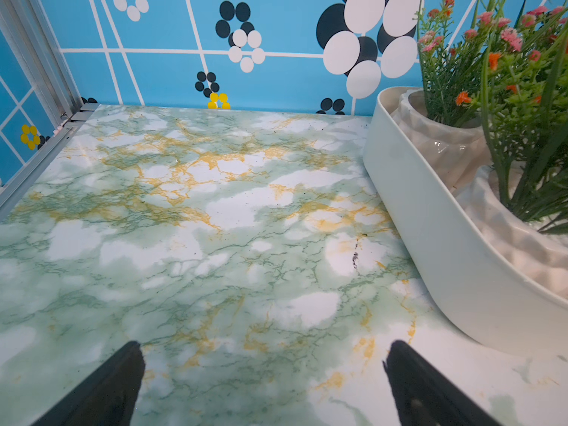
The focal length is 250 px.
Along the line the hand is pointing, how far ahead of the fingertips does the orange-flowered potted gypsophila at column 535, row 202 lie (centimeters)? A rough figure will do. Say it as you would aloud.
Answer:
Eight centimetres.
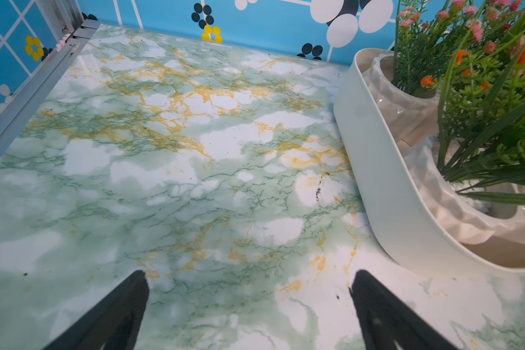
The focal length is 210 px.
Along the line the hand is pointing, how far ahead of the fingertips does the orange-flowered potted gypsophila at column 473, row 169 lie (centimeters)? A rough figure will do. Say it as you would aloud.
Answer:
Eight centimetres.
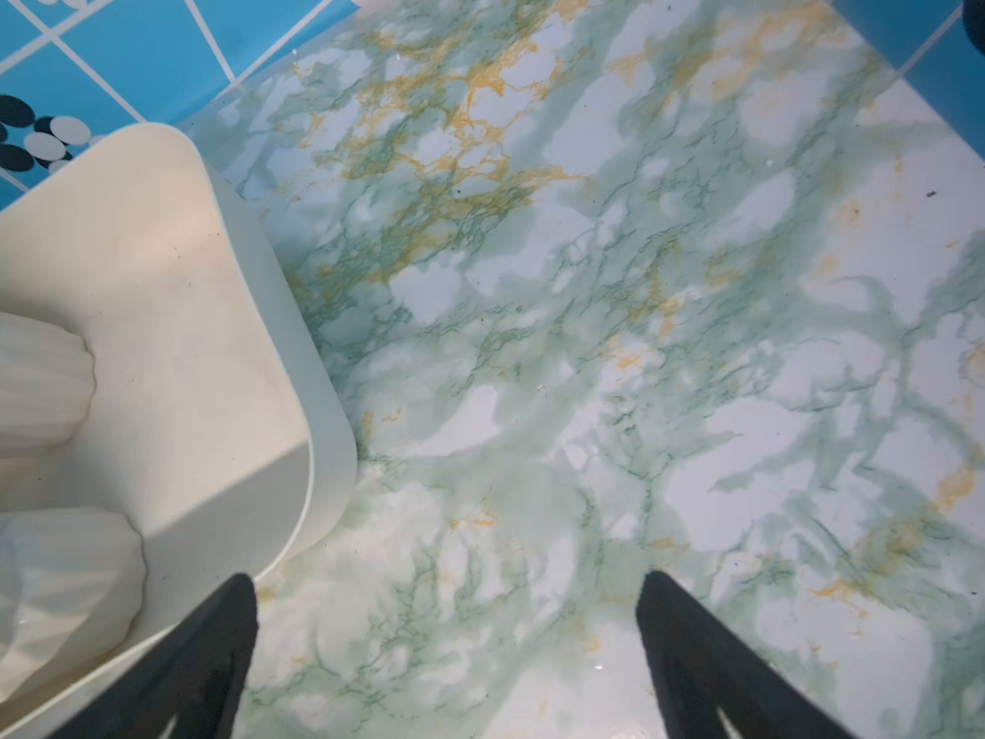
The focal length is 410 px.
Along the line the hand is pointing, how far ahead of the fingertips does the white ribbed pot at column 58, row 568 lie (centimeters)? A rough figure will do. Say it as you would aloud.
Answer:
Nine centimetres.
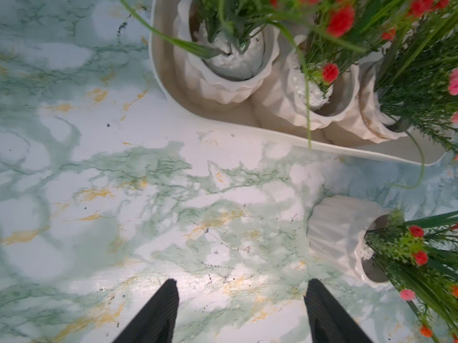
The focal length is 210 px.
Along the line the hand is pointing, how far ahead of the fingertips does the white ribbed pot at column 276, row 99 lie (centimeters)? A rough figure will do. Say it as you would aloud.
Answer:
Fifteen centimetres.
